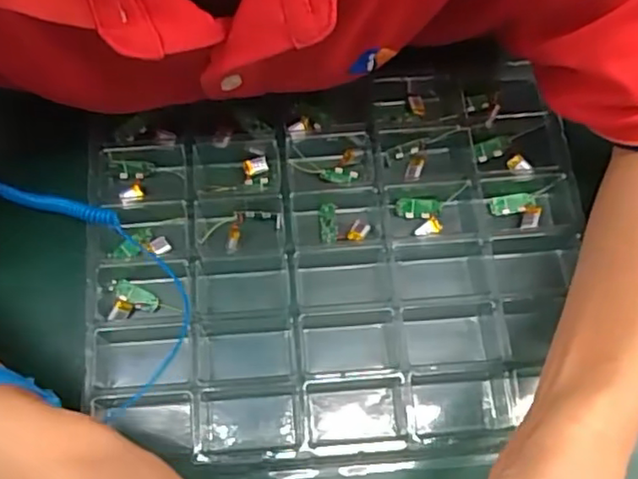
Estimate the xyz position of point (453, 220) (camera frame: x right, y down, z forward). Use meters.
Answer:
(0.084, -0.011, 0.399)

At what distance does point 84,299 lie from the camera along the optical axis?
36.8cm

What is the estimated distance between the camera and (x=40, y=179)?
49.1 cm

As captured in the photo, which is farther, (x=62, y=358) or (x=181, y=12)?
(x=62, y=358)

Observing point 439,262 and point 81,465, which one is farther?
point 439,262

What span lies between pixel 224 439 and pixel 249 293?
8.6cm

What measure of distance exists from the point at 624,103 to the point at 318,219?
0.578ft

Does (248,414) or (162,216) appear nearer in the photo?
(248,414)

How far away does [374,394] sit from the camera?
0.36 m

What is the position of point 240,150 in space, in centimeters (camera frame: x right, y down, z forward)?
(-5.1, -5.8, 41.1)

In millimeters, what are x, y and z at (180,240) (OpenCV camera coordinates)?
(-87, 1, 391)

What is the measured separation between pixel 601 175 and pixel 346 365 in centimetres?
18.7

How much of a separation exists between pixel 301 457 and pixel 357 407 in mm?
42

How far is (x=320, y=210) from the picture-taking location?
1.288ft

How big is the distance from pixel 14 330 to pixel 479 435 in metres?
0.27

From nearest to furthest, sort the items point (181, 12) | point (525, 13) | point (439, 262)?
point (181, 12) < point (525, 13) < point (439, 262)

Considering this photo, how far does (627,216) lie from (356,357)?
16.1 cm

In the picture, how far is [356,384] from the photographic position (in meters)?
0.36

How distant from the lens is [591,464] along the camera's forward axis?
0.22m

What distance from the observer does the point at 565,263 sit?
0.39m

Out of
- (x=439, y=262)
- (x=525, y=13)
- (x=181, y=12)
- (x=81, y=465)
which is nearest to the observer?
(x=81, y=465)

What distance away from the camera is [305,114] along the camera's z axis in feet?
1.36

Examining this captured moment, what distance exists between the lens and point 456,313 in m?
0.37
